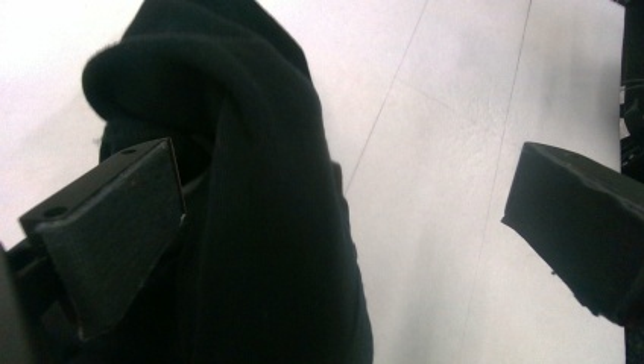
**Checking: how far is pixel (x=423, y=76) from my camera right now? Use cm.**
approx. 24.4 cm

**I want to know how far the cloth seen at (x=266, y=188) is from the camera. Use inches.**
approx. 4.0 in

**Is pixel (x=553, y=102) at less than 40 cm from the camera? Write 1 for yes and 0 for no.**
1

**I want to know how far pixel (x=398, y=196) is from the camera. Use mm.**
approx. 201 mm

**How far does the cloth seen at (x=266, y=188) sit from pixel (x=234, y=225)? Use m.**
approx. 0.014 m

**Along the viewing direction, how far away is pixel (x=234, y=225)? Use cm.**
approx. 9.6 cm

